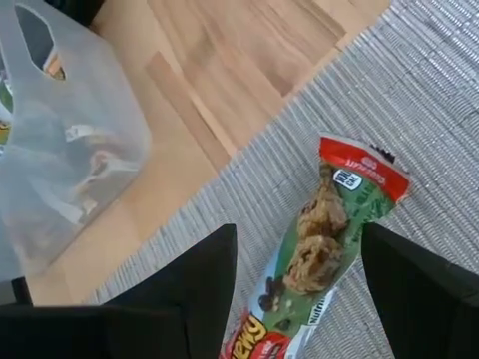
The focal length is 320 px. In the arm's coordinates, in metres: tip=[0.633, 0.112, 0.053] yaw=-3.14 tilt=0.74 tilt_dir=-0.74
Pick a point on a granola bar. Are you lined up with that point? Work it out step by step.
Granola bar: at (328, 234)
Going straight down, the gripper lands at: (327, 233)
Error right in the image ≈ 0.000 m
Error up in the image ≈ 0.000 m
Image right, in the arm's axes = (cos(yaw), sin(yaw)) = (cos(-3.14), sin(-3.14)) = (-1.000, -0.002)
Image up, in the arm's axes = (-sin(yaw), cos(yaw)) = (0.002, -1.000)
Move = error right * image right + error up * image up = 0.000 * (-1.000, -0.002) + 0.000 * (0.002, -1.000) = (0.000, 0.000) m
Target = tip + move = (0.633, 0.112) + (0.000, 0.000) = (0.633, 0.112) m
Distance to move = sqrt(0.000^2 + 0.000^2) = 0.000 m
Lined up (within 0.02 m)? 0.000 < 0.02, so yes
